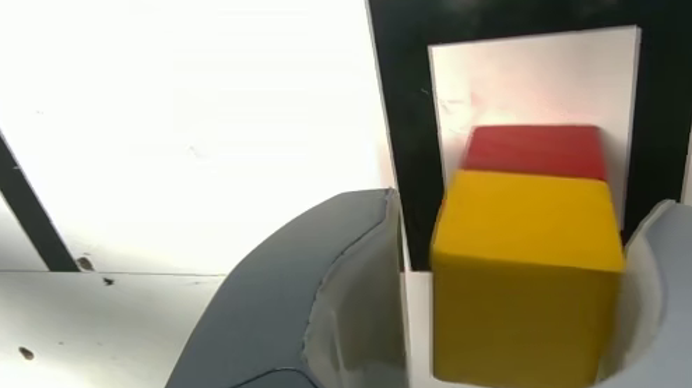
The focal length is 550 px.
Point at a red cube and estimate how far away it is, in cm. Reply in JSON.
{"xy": [537, 150], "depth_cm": 16.0}
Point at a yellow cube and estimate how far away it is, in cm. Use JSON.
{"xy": [526, 281], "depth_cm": 11.1}
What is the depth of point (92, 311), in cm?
28.7
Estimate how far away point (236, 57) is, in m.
0.189
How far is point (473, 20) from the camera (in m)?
0.165
